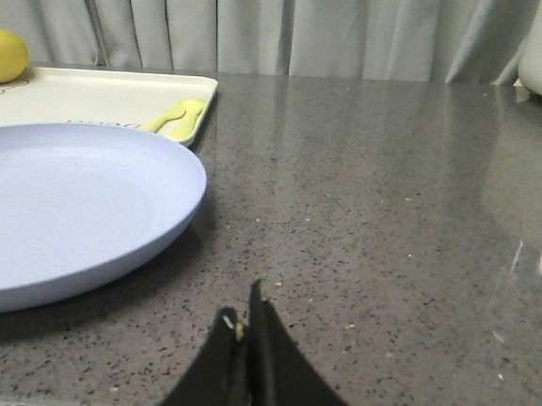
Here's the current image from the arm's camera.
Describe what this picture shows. A speckled, shiny countertop holds a pale plate on the left and a light tray with yellow items behind it, with a white panelled wall at the back and a dark gripper at the bottom.
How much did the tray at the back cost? The photo can't show its price.
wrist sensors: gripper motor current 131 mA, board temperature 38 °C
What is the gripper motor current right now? 131 mA
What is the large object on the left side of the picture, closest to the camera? It is a smooth, pale plate or shallow dish.
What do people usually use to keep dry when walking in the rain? An umbrella or a raincoat
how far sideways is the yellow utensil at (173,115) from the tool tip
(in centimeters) 7.5 centimetres to the left
